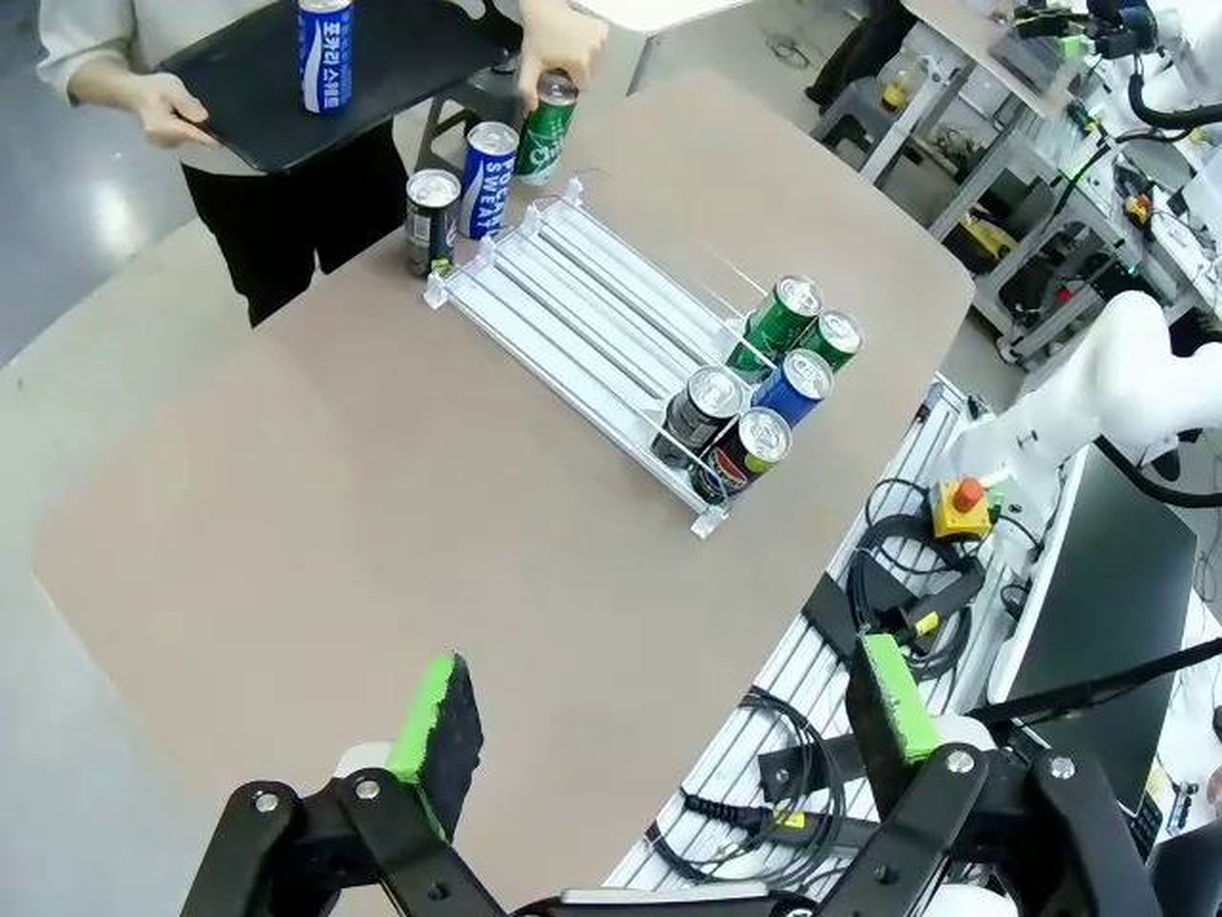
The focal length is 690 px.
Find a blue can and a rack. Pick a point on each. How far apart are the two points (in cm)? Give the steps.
Blue can: at (799, 383), depth ≈ 59.9 cm
Rack: at (558, 287), depth ≈ 74.1 cm
Difference in the image plane ≈ 25.6 cm
Depth difference = 74.1 - 59.9 = 14.2 cm
Total distance = sqrt(difference in the image plane^2 + depth difference^2) = sqrt(25.6^2 + 14.2^2) = 29.3 cm
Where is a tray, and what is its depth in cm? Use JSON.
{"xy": [413, 46], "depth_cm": 67.3}
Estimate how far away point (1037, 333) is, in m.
2.155
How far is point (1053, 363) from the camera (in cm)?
209.0
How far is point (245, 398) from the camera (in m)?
0.601
